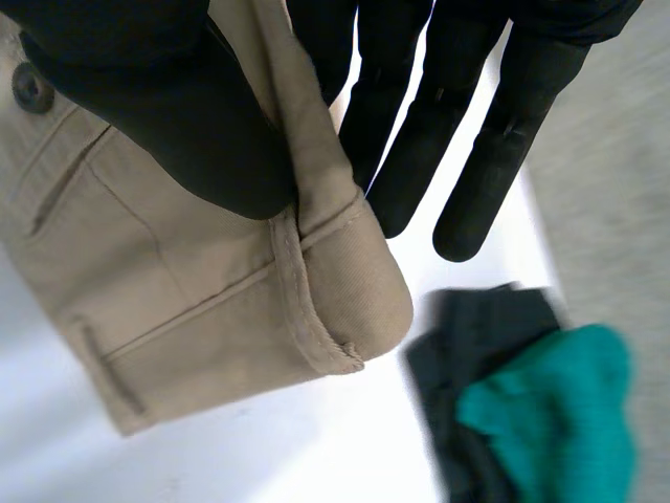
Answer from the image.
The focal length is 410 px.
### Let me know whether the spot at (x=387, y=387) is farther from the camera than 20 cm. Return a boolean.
True

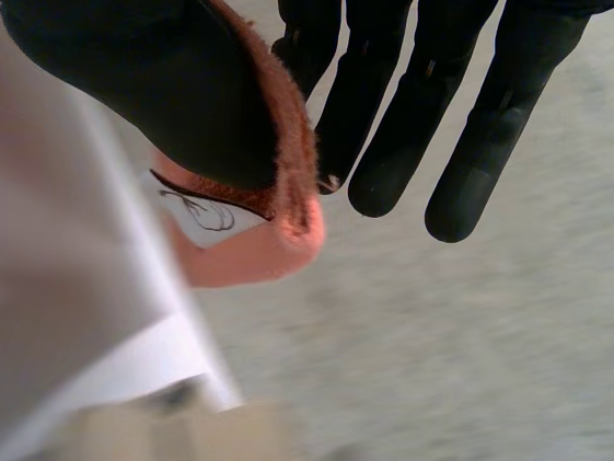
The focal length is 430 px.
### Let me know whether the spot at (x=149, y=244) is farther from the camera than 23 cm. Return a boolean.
True

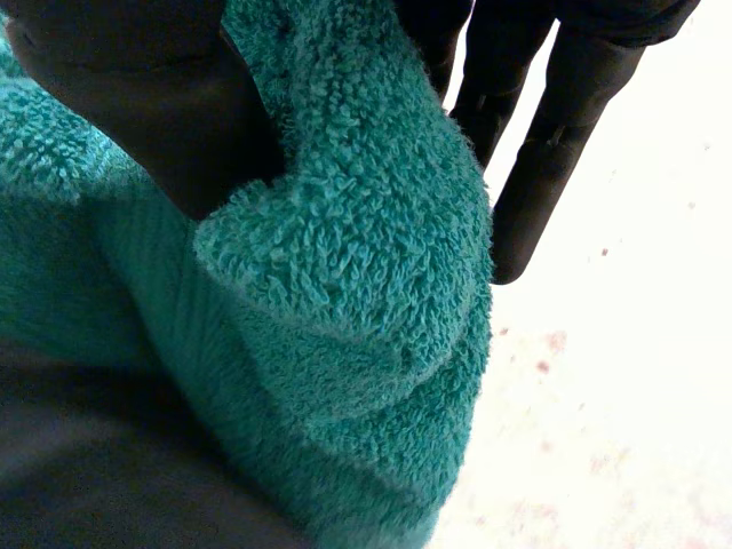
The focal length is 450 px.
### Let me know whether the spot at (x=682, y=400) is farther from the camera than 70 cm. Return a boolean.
False

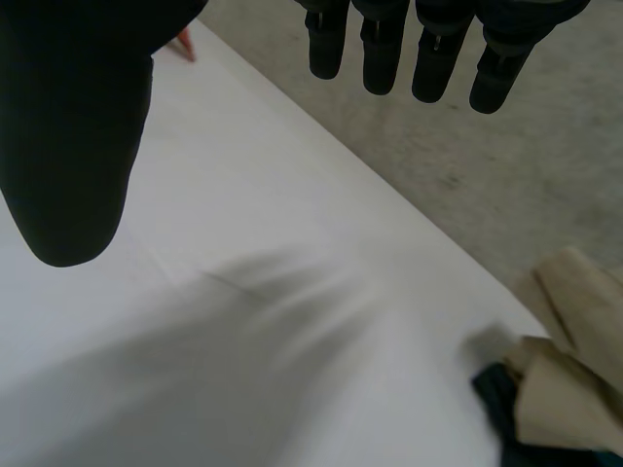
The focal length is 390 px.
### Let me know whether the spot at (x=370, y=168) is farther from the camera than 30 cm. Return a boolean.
True

